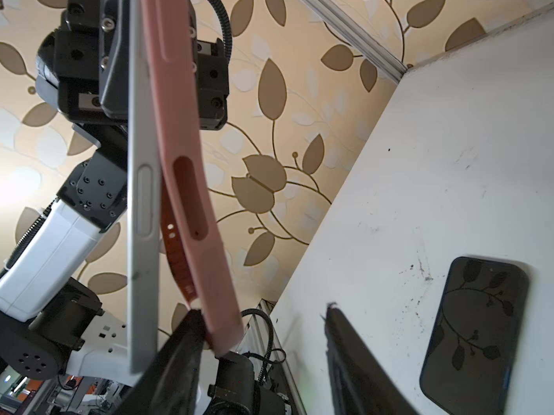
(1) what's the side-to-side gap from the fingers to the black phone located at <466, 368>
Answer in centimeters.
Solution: 20.2 cm to the right to line up with the black phone located at <466, 368>.
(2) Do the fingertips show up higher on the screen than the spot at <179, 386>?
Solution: Yes.
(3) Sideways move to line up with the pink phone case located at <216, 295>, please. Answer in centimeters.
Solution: Roughly 1.4 cm to the left.
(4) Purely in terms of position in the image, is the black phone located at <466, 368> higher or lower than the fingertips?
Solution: The black phone located at <466, 368> is lower in the image.
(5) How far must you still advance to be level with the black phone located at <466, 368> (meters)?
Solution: 0.087 m.
